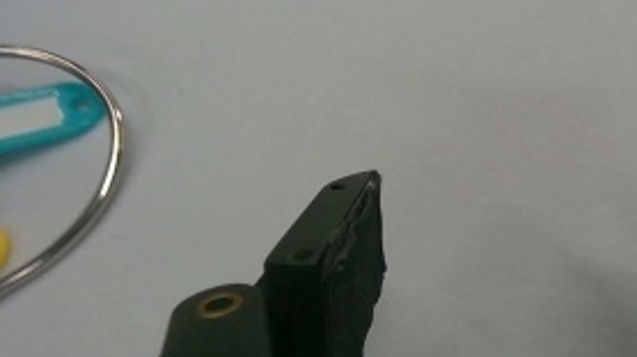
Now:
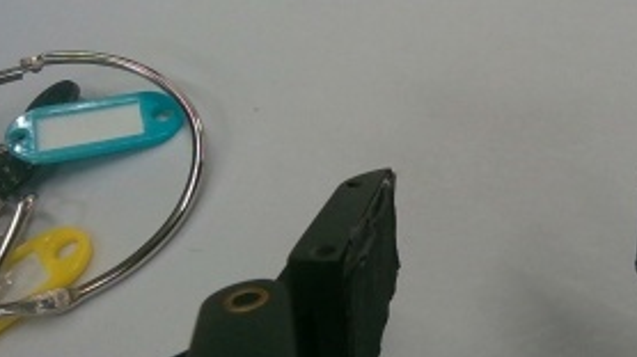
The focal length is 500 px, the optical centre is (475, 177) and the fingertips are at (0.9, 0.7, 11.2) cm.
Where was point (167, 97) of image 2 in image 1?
[84, 86]
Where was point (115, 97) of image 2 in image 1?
[32, 90]
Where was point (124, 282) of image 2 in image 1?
[46, 273]
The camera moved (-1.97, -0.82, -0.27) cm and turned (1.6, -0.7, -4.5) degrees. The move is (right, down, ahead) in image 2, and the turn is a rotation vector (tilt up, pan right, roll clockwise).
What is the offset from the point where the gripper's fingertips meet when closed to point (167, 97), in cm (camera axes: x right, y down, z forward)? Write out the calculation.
In image 1: (84, 86)
Lens distortion: small
Corrected for the turn = (84, 86) rotated by (-1.6, 0.7, 4.5) degrees = (103, 71)
Disparity in x = 103 - 167 = -64 px
Pixels from centre = 103 - 475 = -372 px
Depth = (focal length · move right - pixels from centre · move ahead) / disparity = (500 · (-1.97) - (-372) · (-0.27)) / (-64) = (-985 - 100.44) / (-64) = -1085.44 / (-64) = 17.0 cm
Right of the camera = (x - centre x) · depth / focal length = (167 - 475) · 17.0 / 500 = -10.5 cm
Down from the camera = (y - centre y) · depth / focal length = (97 - 177) · 17.0 / 500 = -2.7 cm
Offset = (right, down, depth) - fingertips = (-10.5, -2.7, 17.0) - (0.9, 0.7, 11.2) = (-11.4, -3.4, 5.8) cm
Between the fingers? no
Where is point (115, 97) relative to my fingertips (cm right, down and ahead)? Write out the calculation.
In image 1: (32, 90)
Lens distortion: small
Corrected for the turn = (32, 90) rotated by (-1.6, 0.7, 4.5) degrees = (53, 72)
Disparity in x = 53 - 115 = -62 px
Pixels from centre = 53 - 475 = -422 px
Depth = (focal length · move right - pixels from centre · move ahead) / disparity = (500 · (-1.97) - (-422) · (-0.27)) / (-62) = (-985 - 113.94) / (-62) = -1098.94 / (-62) = 17.7 cm
Right of the camera ≈ -12.9 cm
Down from the camera ≈ -2.9 cm
Offset = (right, down, depth) - fingertips = (-12.9, -2.9, 17.7) - (0.9, 0.7, 11.2) = (-13.8, -3.6, 6.5) cm
Between the fingers? no
